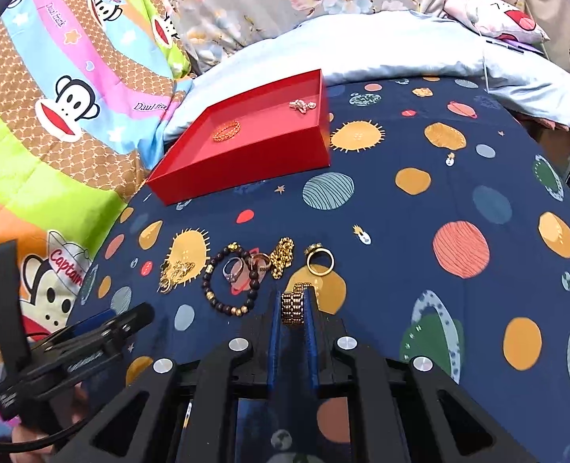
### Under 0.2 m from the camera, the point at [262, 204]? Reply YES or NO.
NO

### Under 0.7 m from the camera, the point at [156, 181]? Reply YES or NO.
YES

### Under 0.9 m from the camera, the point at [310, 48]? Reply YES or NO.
YES

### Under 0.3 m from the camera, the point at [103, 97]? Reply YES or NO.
NO

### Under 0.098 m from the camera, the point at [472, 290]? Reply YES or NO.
NO

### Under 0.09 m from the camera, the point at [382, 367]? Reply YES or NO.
YES

